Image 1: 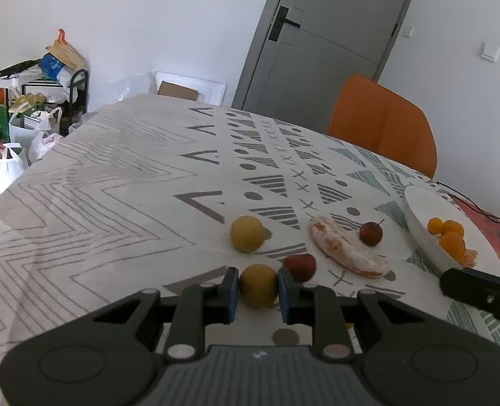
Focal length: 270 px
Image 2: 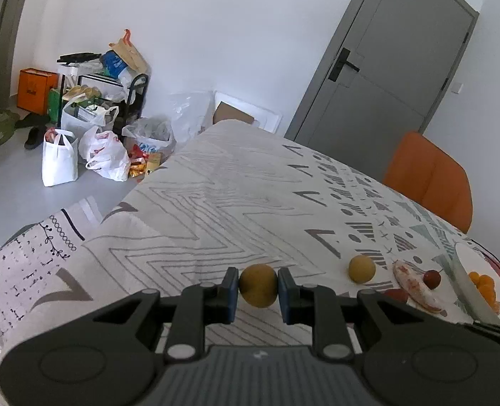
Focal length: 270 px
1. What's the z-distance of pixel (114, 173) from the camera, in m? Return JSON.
{"estimate_m": 1.297}
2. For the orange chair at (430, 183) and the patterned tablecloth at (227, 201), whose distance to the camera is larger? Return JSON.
{"estimate": "orange chair"}
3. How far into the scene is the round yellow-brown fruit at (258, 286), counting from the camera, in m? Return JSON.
{"estimate_m": 0.131}
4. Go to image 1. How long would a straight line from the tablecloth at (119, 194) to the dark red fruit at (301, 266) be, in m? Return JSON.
{"estimate_m": 0.156}
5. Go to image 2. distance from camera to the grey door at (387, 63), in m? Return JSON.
{"estimate_m": 1.384}
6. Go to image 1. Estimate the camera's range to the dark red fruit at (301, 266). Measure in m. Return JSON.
{"estimate_m": 0.180}
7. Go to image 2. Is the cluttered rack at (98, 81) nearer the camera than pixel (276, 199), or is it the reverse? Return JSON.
{"estimate": "pixel (276, 199)"}
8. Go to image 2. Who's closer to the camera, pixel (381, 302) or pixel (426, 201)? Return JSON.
{"estimate": "pixel (381, 302)"}
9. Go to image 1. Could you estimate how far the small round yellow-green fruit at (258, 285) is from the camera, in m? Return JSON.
{"estimate_m": 0.132}
